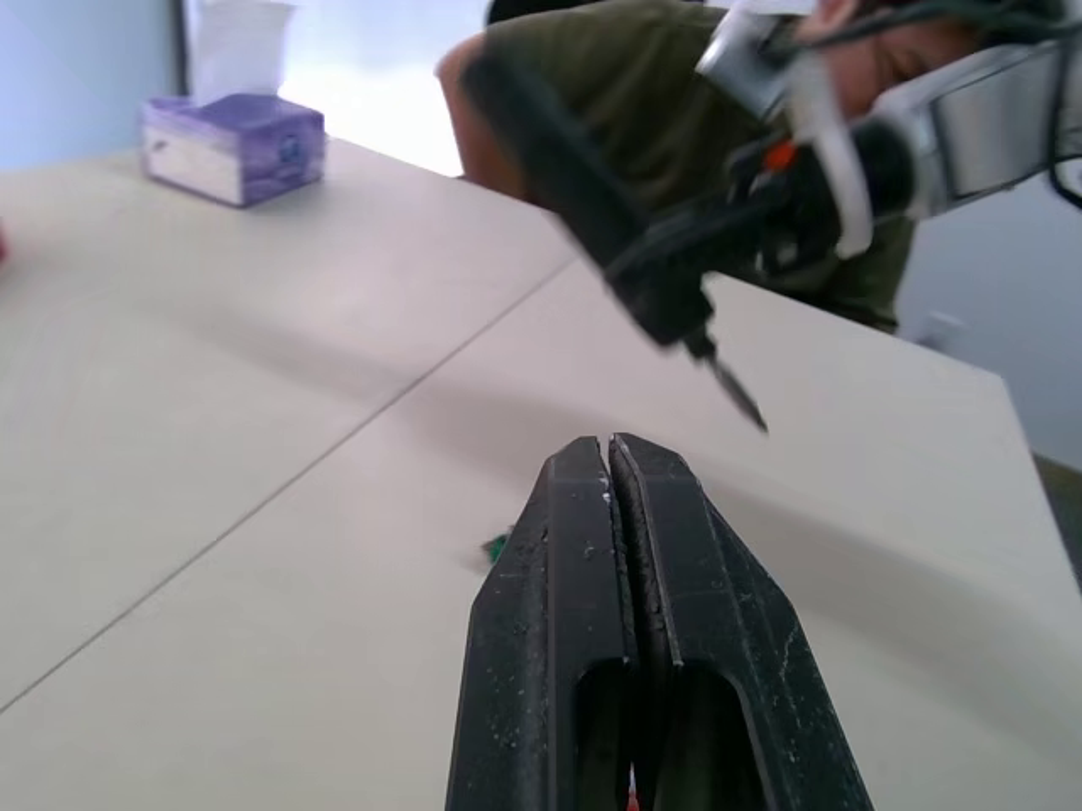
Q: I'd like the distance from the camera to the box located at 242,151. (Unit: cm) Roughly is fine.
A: 59cm.
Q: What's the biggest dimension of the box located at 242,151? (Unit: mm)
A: My estimate is 168mm.
